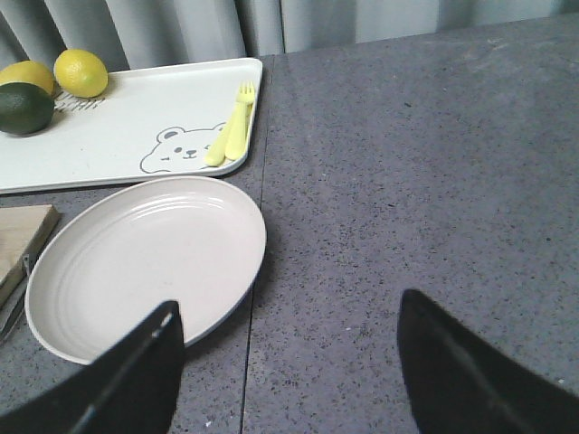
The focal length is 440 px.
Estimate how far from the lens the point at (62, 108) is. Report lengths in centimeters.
Around 64.5 cm.
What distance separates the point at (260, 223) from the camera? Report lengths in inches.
14.9 in.
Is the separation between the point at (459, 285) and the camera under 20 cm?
No
